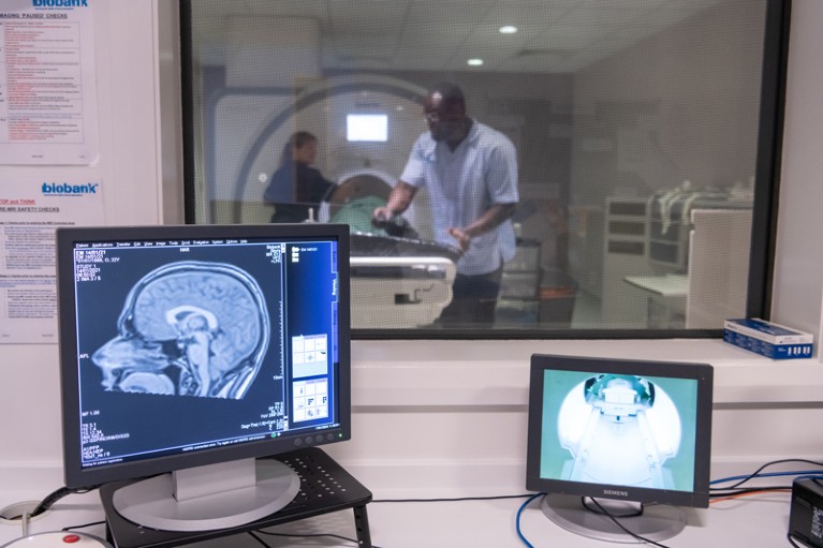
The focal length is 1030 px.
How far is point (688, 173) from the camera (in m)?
2.120
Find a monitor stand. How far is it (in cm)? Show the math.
Location: (208, 495)
Edge pixels: (116, 508), (298, 483)
Span in the image = sqrt((298 - 116)^2 + (508 - 483)^2) = 184 px
True span: about 28.2 cm
Distance from the camera = focal length * true span / span in the image = 1030 * 28.2 / 184 = 157.9 cm
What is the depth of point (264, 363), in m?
1.587
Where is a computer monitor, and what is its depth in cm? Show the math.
Location: (201, 365)
Edge pixels: (117, 511), (280, 225)
Span in the image = sqrt((280 - 117)^2 + (511 - 225)^2) = 329 px
True span: about 49.3 cm
Distance from the camera = focal length * true span / span in the image = 1030 * 49.3 / 329 = 154.3 cm
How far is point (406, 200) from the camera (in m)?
2.093
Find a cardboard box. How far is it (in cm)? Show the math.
Location: (768, 339)
Edge pixels: (723, 328), (812, 349)
Span in the image = sqrt((812 - 723)^2 + (349 - 328)^2) = 91 px
True span: about 17.2 cm
Distance from the camera = focal length * true span / span in the image = 1030 * 17.2 / 91 = 194.7 cm
